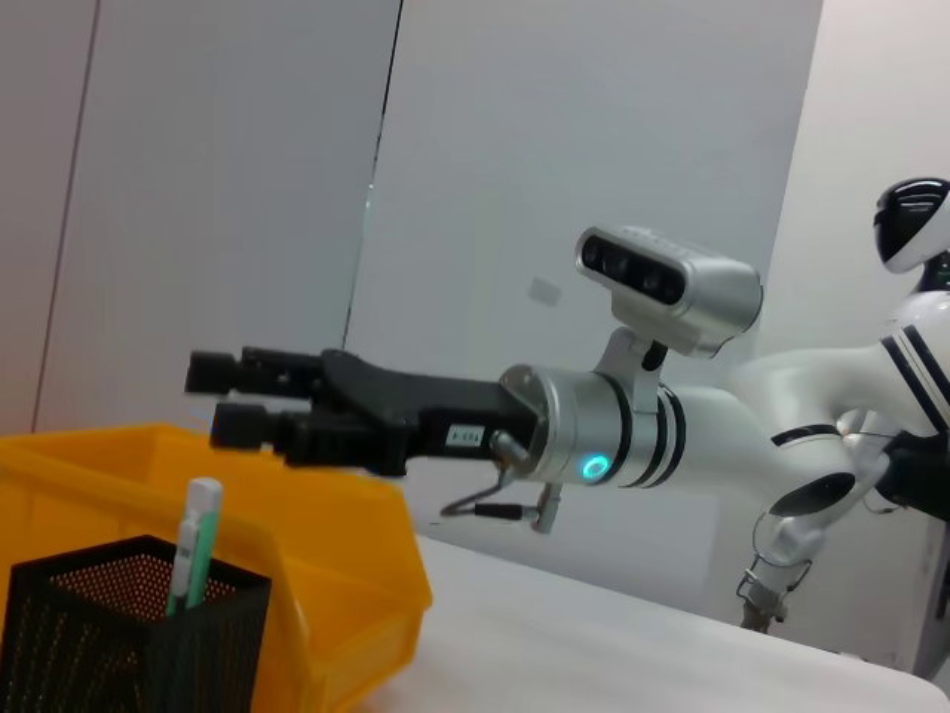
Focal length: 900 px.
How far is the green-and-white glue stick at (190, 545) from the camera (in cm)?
36.5
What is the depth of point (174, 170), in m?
0.644
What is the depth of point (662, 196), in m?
0.870
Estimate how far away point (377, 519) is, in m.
0.550
